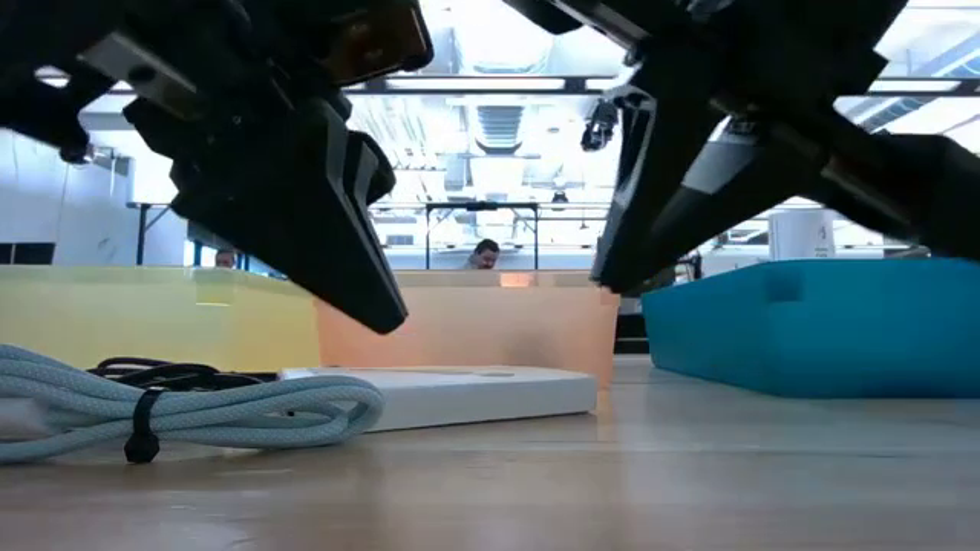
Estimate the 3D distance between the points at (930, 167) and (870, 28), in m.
0.046
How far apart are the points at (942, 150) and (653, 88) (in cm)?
9.0
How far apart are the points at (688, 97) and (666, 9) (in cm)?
3.6
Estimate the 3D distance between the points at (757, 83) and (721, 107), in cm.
8.0
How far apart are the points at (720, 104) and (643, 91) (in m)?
0.100
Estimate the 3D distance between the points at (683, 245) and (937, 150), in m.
0.077
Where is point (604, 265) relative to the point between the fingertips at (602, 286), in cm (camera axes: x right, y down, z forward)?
-0.2, -0.8, -1.2
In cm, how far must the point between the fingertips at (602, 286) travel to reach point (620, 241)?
2.5
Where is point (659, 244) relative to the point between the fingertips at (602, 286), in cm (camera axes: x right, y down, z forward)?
1.5, -1.5, -2.1
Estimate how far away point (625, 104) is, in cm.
19.1
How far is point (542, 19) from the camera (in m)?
0.189
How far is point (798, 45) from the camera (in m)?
0.142
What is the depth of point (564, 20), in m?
0.189
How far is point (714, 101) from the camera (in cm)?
23.0
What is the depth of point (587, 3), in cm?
16.1
